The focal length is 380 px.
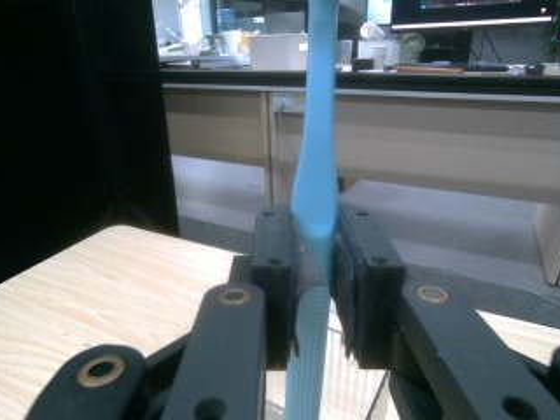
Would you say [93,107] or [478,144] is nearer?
[93,107]

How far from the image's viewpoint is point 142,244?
21.07 inches

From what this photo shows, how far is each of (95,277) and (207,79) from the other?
946mm

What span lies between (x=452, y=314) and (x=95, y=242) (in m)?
0.564

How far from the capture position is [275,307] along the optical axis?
0.076 metres

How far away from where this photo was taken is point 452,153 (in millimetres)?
1369

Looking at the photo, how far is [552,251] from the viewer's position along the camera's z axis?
144.9 cm

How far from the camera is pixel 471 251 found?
1.689 m

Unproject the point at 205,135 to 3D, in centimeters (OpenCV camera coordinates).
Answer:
(-35.9, -35.8, 182.6)

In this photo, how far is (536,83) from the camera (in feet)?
2.784

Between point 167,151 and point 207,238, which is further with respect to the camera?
point 207,238

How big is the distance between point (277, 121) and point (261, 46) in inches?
14.70

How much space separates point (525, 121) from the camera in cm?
122.8

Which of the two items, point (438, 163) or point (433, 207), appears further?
point (433, 207)

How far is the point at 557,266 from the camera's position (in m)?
1.404

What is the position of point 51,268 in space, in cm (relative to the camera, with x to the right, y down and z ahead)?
(-29.5, 7.6, 48.4)

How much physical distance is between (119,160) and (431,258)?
4.334ft

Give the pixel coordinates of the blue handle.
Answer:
(315, 188)
